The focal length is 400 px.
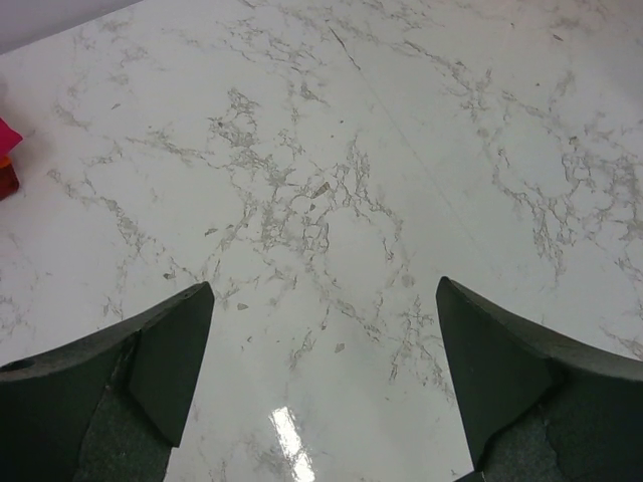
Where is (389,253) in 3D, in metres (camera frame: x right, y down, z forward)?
(0.063, 0.011, 0.398)

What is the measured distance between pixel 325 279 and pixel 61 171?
13.66 inches

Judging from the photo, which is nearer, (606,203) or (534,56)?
(606,203)

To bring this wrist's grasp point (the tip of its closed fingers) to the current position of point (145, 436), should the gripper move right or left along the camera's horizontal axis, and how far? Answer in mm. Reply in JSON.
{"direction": "left", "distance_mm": 43}

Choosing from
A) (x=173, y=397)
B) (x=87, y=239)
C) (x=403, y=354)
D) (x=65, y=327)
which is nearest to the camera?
(x=173, y=397)

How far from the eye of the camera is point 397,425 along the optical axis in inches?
13.48

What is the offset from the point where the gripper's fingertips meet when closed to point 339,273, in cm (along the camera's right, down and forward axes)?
(1.3, 1.2, 24.5)

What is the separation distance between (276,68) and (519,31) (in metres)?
0.31

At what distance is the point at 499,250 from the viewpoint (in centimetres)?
39.1

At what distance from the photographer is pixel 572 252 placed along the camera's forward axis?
38.4 cm

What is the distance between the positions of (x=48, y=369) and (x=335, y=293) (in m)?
0.32

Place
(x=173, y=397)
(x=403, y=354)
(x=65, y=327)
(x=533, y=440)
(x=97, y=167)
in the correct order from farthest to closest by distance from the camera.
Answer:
(x=97, y=167)
(x=65, y=327)
(x=403, y=354)
(x=173, y=397)
(x=533, y=440)

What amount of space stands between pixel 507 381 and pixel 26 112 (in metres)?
0.63

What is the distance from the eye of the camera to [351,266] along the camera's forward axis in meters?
0.40

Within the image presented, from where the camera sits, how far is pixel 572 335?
35.7 centimetres

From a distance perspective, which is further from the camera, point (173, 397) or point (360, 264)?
point (360, 264)

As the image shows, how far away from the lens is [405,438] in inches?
13.31

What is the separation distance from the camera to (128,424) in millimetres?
87

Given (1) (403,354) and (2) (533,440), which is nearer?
(2) (533,440)

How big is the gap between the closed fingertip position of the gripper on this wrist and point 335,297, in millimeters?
240

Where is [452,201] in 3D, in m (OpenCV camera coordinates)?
(0.132, -0.043, 0.414)

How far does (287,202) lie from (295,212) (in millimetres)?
16

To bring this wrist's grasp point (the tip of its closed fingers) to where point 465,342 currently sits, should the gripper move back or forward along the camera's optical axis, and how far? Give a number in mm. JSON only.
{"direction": "back", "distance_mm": 30}

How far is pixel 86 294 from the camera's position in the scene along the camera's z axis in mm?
408

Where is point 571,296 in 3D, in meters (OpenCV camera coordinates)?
(0.231, 0.051, 0.369)

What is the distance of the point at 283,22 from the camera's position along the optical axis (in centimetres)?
52.6

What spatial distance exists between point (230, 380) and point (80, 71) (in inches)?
18.08
